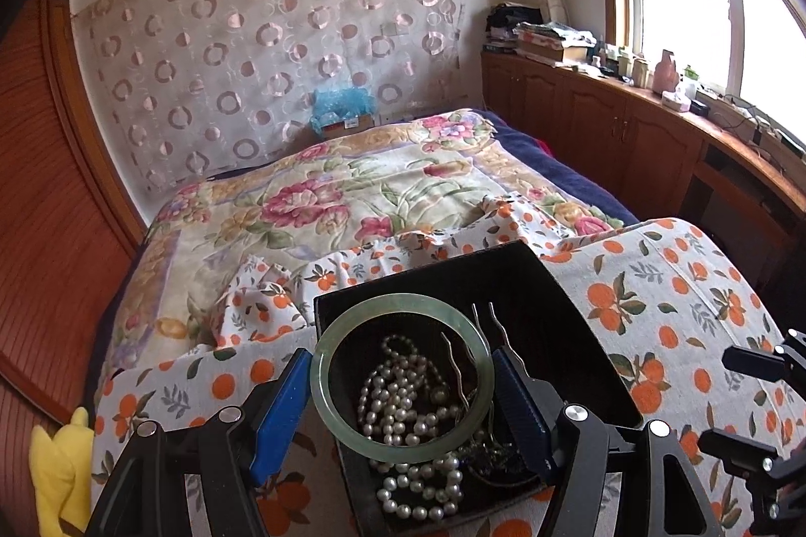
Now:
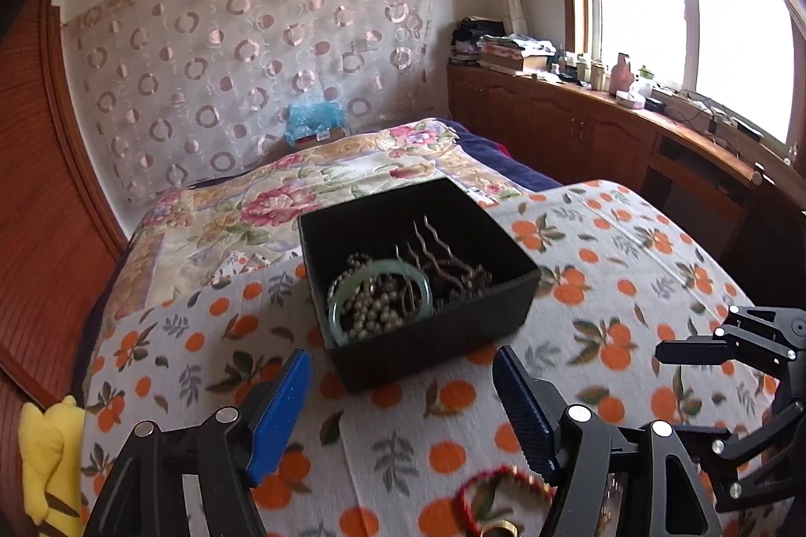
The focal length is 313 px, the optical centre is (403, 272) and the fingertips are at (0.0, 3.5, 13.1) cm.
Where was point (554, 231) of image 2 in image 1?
[633, 299]
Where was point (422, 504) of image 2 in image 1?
out of view
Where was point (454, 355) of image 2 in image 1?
[513, 494]
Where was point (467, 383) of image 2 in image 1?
[524, 522]
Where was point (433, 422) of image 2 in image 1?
out of view
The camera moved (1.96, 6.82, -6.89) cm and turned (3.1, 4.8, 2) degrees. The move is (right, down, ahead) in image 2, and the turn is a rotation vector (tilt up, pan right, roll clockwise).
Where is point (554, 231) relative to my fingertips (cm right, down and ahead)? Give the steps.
Match in image 1: (633, 299)
Lens distortion: too large to triangulate
Depth ~ 28.4 cm
Right of the camera ~ 15.0 cm
Down from the camera ~ -4.1 cm
Offset = (right, down, depth) - fingertips = (15.0, -4.1, 28.4) - (0.0, 3.5, 13.1) = (15.0, -7.6, 15.3) cm
Is that point where the fingertips would close? no
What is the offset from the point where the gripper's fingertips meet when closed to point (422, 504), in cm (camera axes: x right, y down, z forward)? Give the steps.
Match in image 1: out of view, so can't triangulate
Depth ~ 13.0 cm
Right of the camera ~ 1.0 cm
Down from the camera ~ 12.2 cm
Offset = (right, down, depth) - fingertips = (1.0, 12.2, 13.0) - (0.0, 3.5, 13.1) = (1.0, 8.7, -0.1) cm
Is that point where the fingertips would close? no
